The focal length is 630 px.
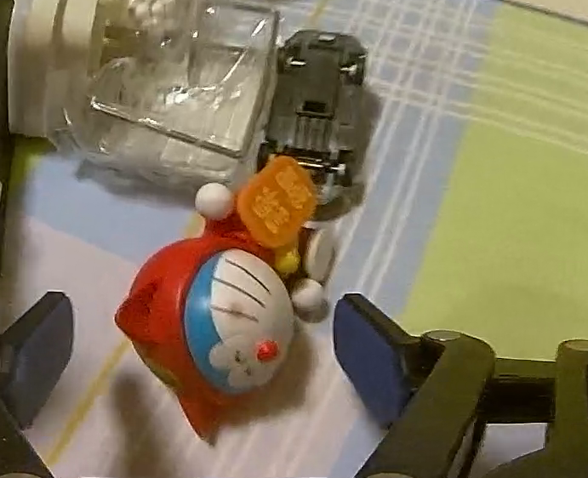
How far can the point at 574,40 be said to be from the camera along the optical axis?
0.253 metres

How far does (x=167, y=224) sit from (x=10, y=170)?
70 mm

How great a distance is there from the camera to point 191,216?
21.9 cm

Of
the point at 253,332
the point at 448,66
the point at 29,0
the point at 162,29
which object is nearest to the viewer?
the point at 253,332

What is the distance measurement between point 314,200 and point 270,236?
0.022 metres

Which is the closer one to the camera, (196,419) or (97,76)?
(196,419)

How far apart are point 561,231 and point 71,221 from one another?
0.569ft

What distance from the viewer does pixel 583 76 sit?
0.800ft

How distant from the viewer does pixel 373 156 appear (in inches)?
9.02

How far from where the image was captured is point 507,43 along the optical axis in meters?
0.254

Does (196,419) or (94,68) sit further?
(94,68)

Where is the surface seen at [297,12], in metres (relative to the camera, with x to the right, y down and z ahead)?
(0.003, -0.099, 0.269)

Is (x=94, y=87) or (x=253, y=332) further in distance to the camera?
(x=94, y=87)

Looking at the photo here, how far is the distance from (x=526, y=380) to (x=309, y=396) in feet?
0.348

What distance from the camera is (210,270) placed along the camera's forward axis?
0.159m

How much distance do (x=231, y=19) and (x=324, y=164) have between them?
68mm

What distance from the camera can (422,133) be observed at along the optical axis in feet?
0.766

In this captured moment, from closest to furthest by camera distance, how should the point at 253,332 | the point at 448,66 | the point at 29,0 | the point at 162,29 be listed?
the point at 253,332 < the point at 29,0 < the point at 162,29 < the point at 448,66

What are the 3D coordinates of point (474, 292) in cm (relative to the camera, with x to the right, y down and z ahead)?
(5.9, 1.8, 20.2)

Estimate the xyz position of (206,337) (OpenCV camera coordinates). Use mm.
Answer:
(-21, 24, 154)

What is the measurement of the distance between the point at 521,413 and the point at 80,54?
0.572 ft

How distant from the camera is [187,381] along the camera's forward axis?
16.0cm

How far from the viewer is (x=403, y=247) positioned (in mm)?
211
